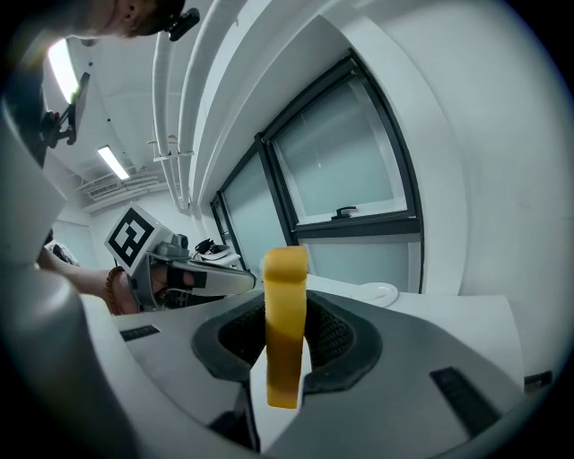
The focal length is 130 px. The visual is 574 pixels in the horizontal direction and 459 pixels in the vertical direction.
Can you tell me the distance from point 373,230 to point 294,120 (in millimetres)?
837

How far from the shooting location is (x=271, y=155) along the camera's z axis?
3.214ft

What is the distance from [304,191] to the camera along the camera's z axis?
3.107 feet

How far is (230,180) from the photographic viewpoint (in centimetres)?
177.3

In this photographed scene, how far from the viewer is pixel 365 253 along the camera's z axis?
2.473 feet

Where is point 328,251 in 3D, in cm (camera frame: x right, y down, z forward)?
(29.5, 17.4, 96.4)

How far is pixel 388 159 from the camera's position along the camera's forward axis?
50.3 cm

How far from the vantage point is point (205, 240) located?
1.543 m

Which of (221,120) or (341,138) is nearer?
(341,138)

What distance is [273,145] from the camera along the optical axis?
3.184ft

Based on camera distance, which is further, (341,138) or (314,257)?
(314,257)

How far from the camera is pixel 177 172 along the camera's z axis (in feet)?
9.475

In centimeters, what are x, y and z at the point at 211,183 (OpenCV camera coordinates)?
(-109.1, -62.9, 171.5)

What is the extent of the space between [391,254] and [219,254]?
1.544 m

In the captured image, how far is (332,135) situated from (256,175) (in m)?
0.859

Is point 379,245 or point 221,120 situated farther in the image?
point 221,120

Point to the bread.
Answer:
(285, 325)

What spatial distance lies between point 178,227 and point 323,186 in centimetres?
400.4
